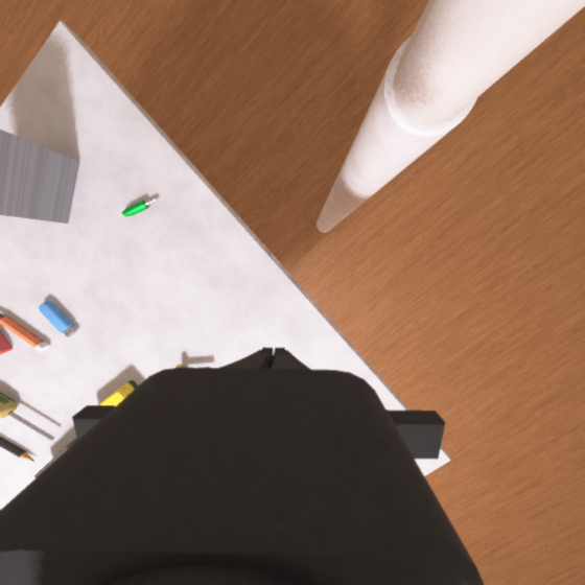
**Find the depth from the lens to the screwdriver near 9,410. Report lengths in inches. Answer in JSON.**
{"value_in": 11.7}

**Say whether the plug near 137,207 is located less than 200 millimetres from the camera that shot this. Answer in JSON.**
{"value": false}

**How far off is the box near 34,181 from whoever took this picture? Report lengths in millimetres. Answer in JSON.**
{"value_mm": 214}

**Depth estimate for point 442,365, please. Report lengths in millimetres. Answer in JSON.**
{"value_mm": 1266}

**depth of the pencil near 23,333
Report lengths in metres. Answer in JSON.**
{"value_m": 0.278}

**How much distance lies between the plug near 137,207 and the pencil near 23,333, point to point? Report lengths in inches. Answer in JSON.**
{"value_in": 9.2}

